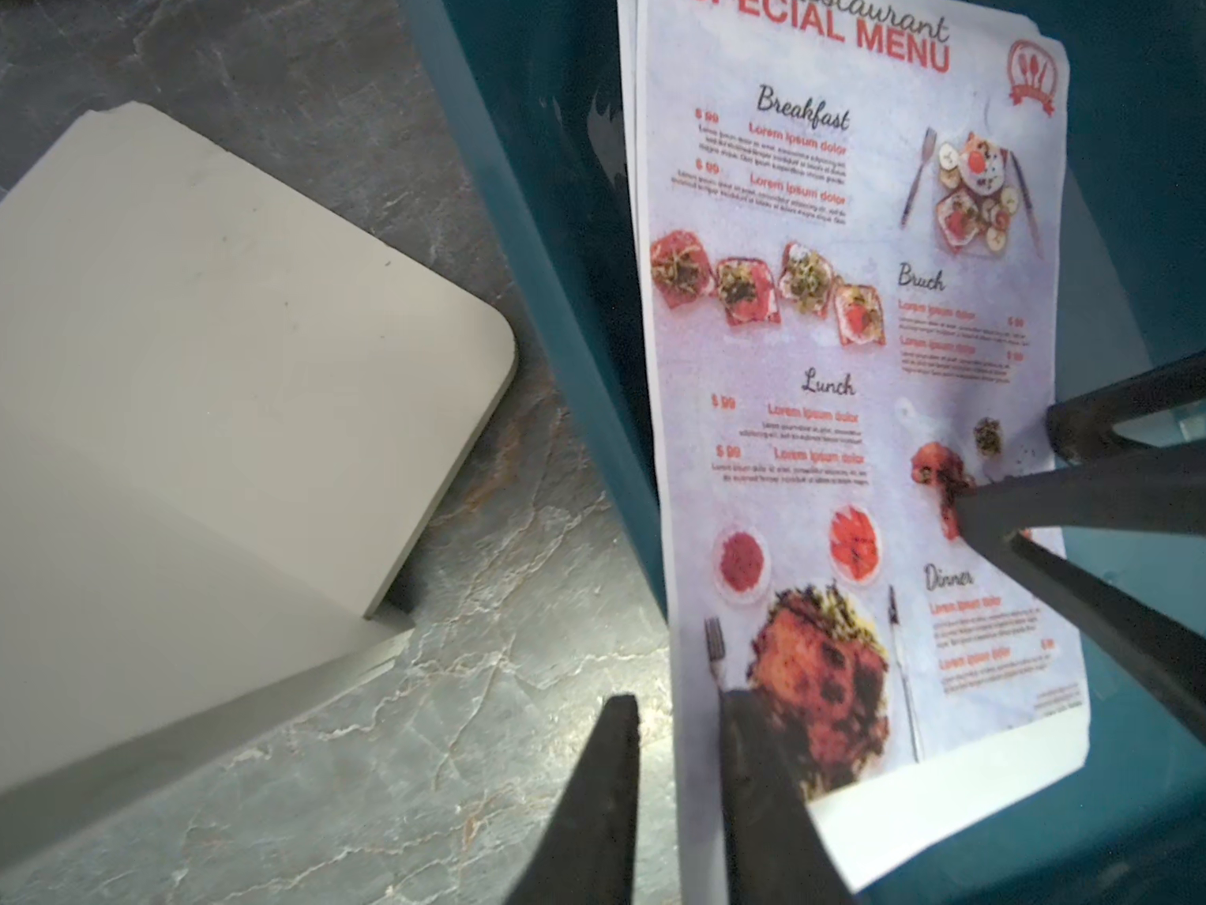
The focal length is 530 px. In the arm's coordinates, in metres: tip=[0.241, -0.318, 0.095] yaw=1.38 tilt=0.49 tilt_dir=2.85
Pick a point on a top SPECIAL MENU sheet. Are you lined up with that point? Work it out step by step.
Top SPECIAL MENU sheet: at (847, 367)
Where the gripper would land: (663, 675)
Gap right in the picture: about 0.052 m
Gap up in the picture: about 0.066 m
Picture right, in the arm's axes = (cos(yaw), sin(yaw)) = (cos(1.38), sin(1.38)) = (0.190, 0.982)
Picture up, in the arm's axes = (-sin(yaw), cos(yaw)) = (-0.982, 0.190)
Move = gap right * picture right + gap up * picture up = 0.052 * (0.190, 0.982) + 0.066 * (-0.982, 0.190) = (-0.055, 0.064) m
Goal = tip + move = (0.241, -0.318) + (-0.055, 0.064) = (0.186, -0.254) m
Distance to move = sqrt((-0.055)^2 + 0.064^2) = 0.084 m
Lined up (within 0.02 m)? 0.084 >= 0.02, so no
